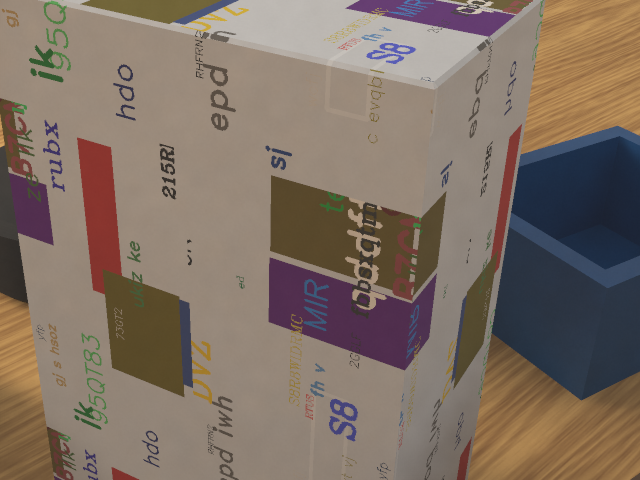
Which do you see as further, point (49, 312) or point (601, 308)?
point (601, 308)

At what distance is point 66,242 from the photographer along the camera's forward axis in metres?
0.218

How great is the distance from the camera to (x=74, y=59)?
191mm

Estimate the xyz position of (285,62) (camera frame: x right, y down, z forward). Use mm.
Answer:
(-6, -32, 167)

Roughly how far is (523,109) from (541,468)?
132 millimetres

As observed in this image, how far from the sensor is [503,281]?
34.1 centimetres

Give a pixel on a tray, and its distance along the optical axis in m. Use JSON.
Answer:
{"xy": [561, 286], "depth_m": 0.317}

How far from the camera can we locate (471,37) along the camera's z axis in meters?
0.177

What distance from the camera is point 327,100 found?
6.56 inches

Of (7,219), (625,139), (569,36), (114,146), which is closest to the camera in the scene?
(114,146)

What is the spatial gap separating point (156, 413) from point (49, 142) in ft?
0.234

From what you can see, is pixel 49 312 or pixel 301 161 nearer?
pixel 301 161

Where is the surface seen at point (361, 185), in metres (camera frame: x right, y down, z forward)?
(0.008, -0.010, 0.171)

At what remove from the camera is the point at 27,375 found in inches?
12.75

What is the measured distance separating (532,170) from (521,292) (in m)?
0.066

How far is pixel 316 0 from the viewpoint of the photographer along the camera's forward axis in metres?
0.193

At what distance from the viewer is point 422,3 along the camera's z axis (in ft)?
0.637

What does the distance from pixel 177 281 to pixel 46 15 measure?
0.202 feet
